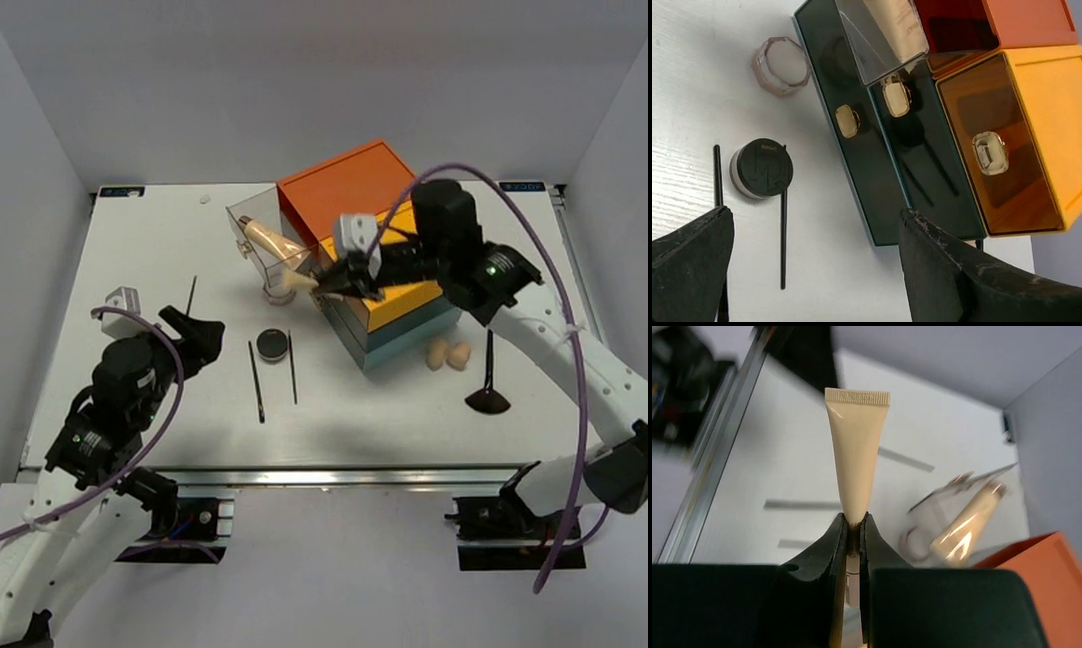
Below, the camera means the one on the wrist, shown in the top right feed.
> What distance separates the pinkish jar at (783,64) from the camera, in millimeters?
The pinkish jar at (783,64) sits about 419 millimeters away.
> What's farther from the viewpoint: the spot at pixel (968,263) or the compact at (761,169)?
Probably the compact at (761,169).
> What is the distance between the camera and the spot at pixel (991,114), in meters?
0.341 meters, roughly.
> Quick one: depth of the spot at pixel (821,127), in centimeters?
It's roughly 47.2 centimeters from the lens.
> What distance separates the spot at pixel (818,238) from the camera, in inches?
About 16.7 inches.
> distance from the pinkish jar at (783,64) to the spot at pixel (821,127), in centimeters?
That's roughly 9.5 centimeters.
